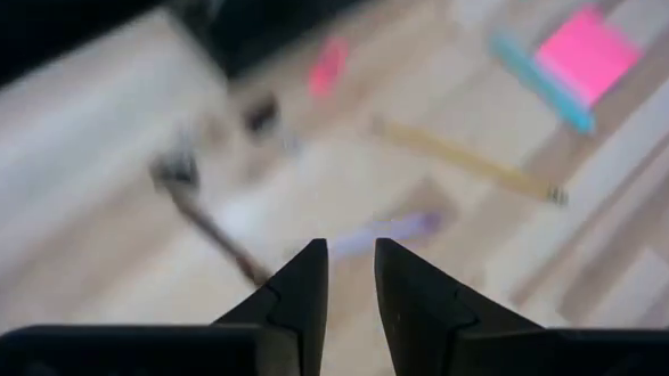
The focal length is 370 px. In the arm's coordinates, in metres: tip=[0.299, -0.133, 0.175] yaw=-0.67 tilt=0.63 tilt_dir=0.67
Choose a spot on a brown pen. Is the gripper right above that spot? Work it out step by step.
Brown pen: at (214, 235)
Spot straight below the gripper: (295, 278)
Error right in the image ≈ -0.063 m
Error up in the image ≈ 0.033 m
Image right, in the arm's axes = (cos(yaw), sin(yaw)) = (cos(-0.67), sin(-0.67)) = (0.784, -0.621)
Image up, in the arm's axes = (-sin(yaw), cos(yaw)) = (0.621, 0.784)
Move = error right * image right + error up * image up = -0.063 * (0.784, -0.621) + 0.033 * (0.621, 0.784) = (-0.029, 0.065) m
Goal = tip + move = (0.299, -0.133) + (-0.029, 0.065) = (0.270, -0.068) m
Distance to move = sqrt((-0.029)^2 + 0.065^2) = 0.071 m
Lined up (within 0.02 m)? 0.071 >= 0.02, so no
